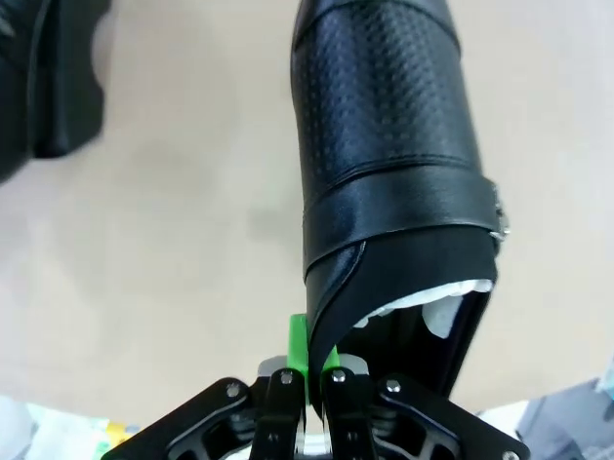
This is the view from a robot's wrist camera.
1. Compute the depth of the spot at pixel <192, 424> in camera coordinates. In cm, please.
8.8 centimetres
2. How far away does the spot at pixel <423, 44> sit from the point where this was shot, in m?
0.124 metres
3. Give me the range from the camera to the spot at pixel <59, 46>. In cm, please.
18.8 centimetres
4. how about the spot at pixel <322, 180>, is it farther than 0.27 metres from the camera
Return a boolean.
false
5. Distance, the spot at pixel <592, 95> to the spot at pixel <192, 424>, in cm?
46.9 centimetres
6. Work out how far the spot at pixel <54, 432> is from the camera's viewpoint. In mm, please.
460 millimetres
